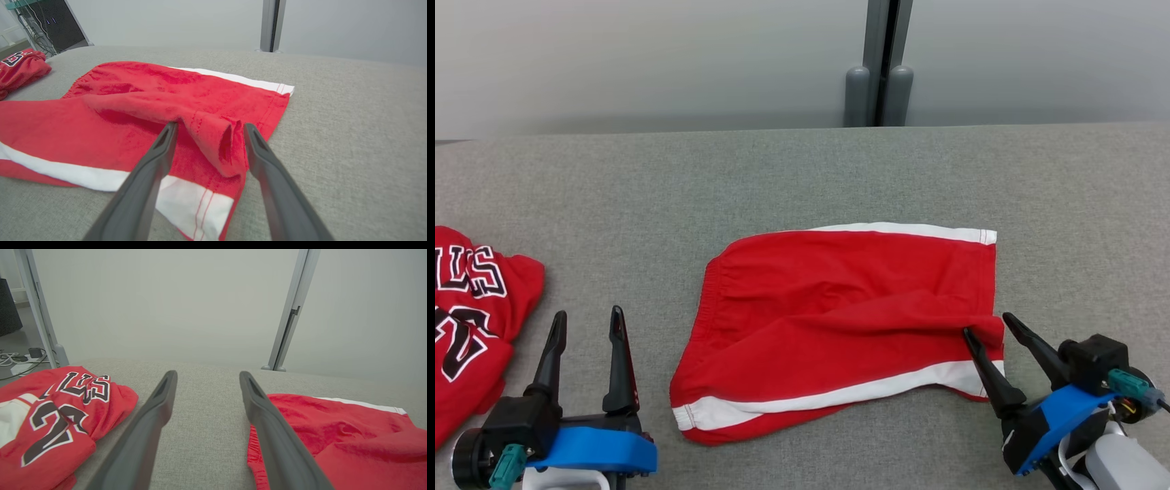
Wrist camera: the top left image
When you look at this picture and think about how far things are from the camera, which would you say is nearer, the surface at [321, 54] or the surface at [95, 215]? the surface at [95, 215]
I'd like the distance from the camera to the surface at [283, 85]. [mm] around 200 mm
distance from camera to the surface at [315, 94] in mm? around 202 mm
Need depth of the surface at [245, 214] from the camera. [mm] around 120 mm
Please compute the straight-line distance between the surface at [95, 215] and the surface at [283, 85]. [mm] around 227 mm
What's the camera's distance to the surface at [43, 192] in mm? around 152 mm
